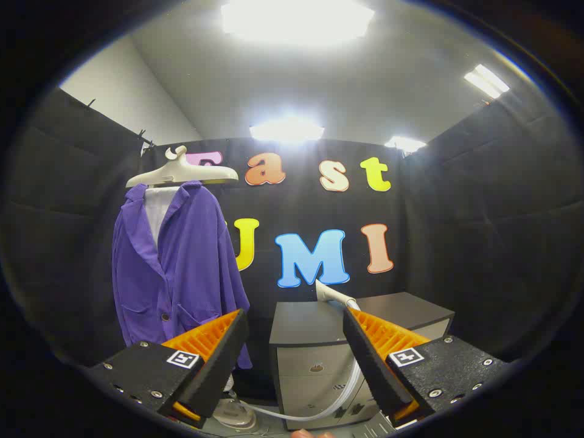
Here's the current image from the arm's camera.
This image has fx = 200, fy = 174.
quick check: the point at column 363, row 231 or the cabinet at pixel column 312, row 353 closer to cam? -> The cabinet at pixel column 312, row 353.
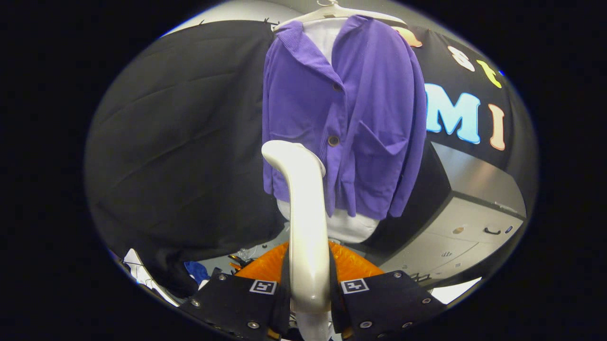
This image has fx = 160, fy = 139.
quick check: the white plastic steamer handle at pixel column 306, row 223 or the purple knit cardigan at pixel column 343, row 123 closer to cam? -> The white plastic steamer handle.
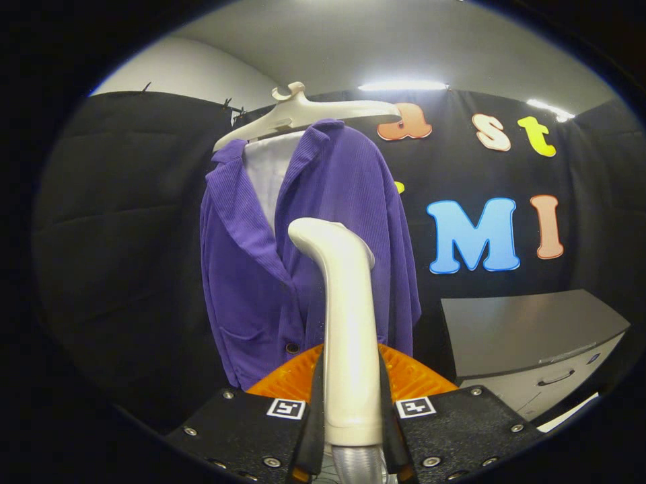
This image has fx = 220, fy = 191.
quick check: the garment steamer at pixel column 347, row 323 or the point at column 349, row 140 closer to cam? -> The garment steamer at pixel column 347, row 323.
